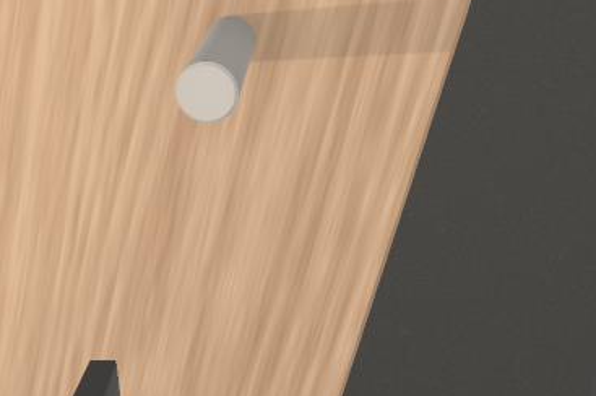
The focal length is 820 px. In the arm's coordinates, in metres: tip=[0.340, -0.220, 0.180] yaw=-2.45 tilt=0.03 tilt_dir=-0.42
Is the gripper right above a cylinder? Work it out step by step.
Cylinder: at (216, 70)
Where the gripper would land: (330, 126)
Offset right in the picture ≈ -0.036 m
Offset up in the picture ≈ 0.043 m
Picture right, in the arm's axes = (cos(yaw), sin(yaw)) = (cos(-2.45), sin(-2.45)) = (-0.770, -0.638)
Picture up, in the arm's axes = (-sin(yaw), cos(yaw)) = (0.638, -0.770)
Move = offset right × picture right + offset up × picture up = -0.036 × (-0.770, -0.638) + 0.043 × (0.638, -0.770) = (0.055, -0.010) m
Goal = tip + move = (0.340, -0.220) + (0.055, -0.010) = (0.395, -0.230) m
Length of the move = √(0.055² + (-0.010)²) = 0.056 m
Lined up (within 0.02 m)? 0.056 ≥ 0.02, so no
